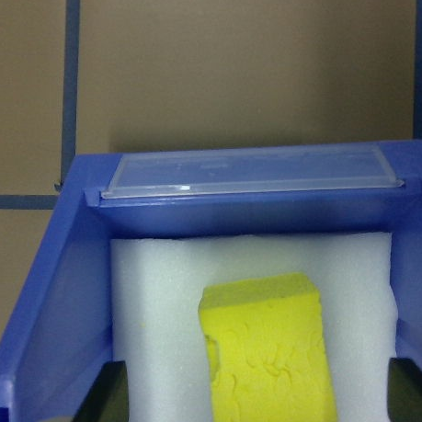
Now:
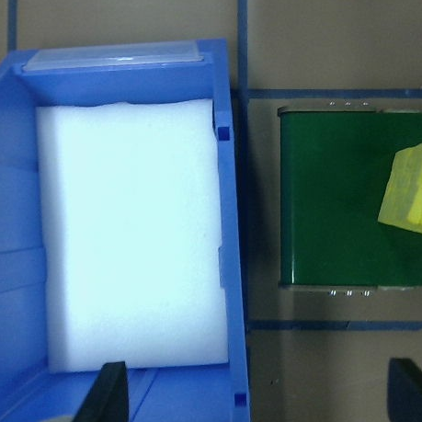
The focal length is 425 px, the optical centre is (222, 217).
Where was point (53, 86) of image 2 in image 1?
[143, 217]
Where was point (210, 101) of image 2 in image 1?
[387, 236]
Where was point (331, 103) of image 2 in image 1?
out of view
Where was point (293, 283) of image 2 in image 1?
out of view
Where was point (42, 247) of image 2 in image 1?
out of view
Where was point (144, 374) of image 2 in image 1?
out of view
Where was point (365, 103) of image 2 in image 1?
out of view
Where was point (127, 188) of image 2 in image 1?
hidden
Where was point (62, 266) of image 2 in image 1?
out of view
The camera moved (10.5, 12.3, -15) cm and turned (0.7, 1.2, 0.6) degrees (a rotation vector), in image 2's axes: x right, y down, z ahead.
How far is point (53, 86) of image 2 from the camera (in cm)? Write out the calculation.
In image 1: (143, 217)
Lens distortion: small
Corrected for the turn = (143, 217) rotated by (-0.7, -1.2, -0.6) degrees = (134, 223)
Parallax in y = 223 - 86 = 137 px
Pixels from centre = 223 - 217 = 6 px
Depth = (focal length × move down - pixels from centre × move ahead) / parallax = (425 × 12.3 - 6 × (-15)) / 137 = (5227.5 - (-90)) / 137 = 5317.5 / 137 = 38.8 cm
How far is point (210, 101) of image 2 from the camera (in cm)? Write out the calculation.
In image 1: (387, 236)
Lens distortion: small
Corrected for the turn = (387, 236) rotated by (-0.7, -1.2, -0.6) degrees = (377, 239)
Parallax in x = 377 - 210 = 167 px
Pixels from centre = 377 - 222 = 155 px
Depth = (focal length × move right - pixels from centre × move ahead) / parallax = (425 × 10.5 - 155 × (-15)) / 167 = (4462.5 - (-2325)) / 167 = 6787.5 / 167 = 40.6 cm
